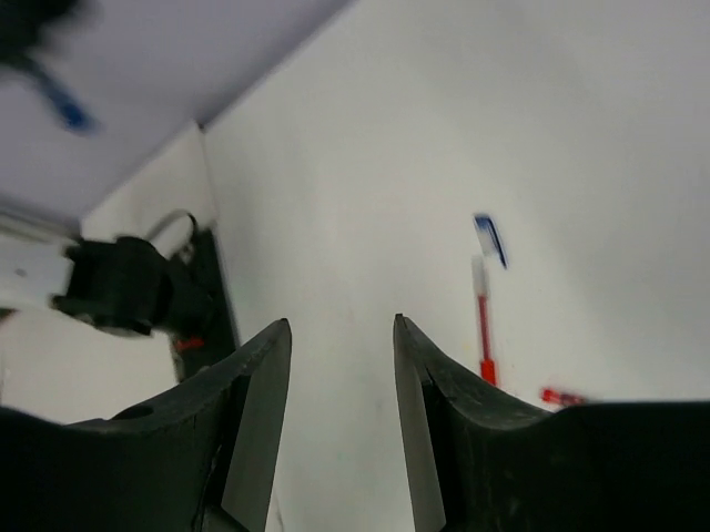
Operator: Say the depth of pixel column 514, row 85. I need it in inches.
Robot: Somewhere near 14.8 inches.
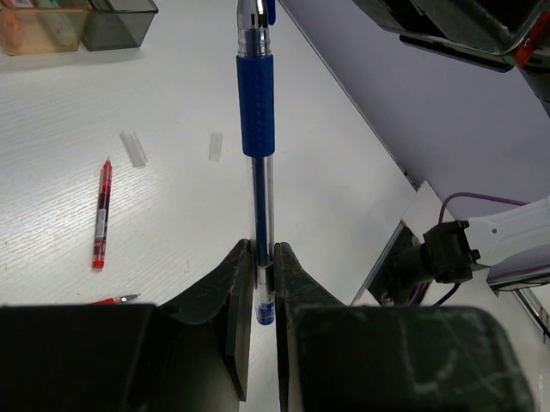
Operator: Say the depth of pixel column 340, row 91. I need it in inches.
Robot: Somewhere near 28.6 inches.
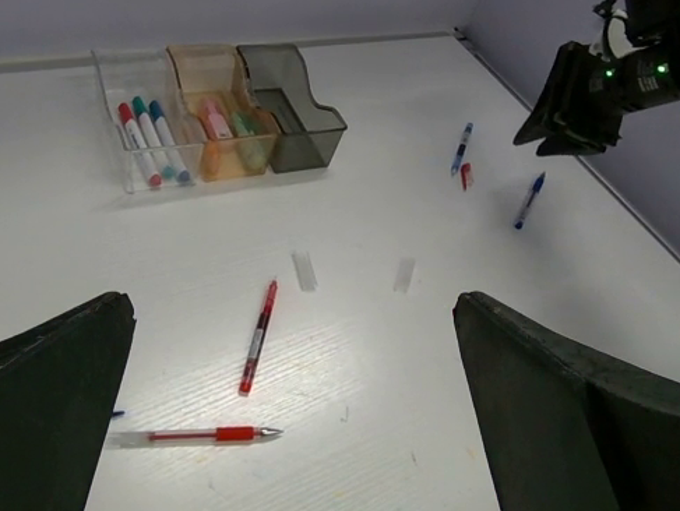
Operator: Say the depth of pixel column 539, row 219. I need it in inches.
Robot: Somewhere near 28.1 inches.
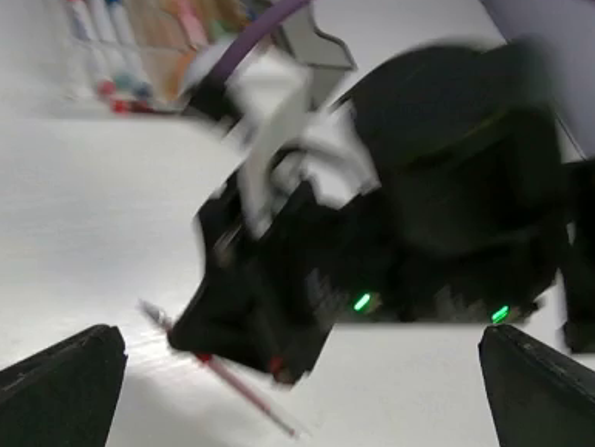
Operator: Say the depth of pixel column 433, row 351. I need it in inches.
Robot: Somewhere near 19.8 inches.
